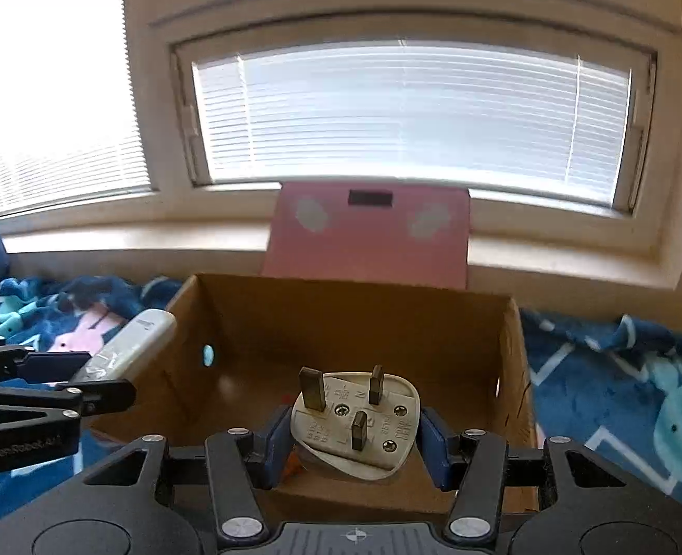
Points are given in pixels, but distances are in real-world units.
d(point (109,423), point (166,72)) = 20.9 inches.
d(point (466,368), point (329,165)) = 14.0 inches.
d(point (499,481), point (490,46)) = 20.6 inches.
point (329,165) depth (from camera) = 22.7 inches.
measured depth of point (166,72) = 20.6 inches.
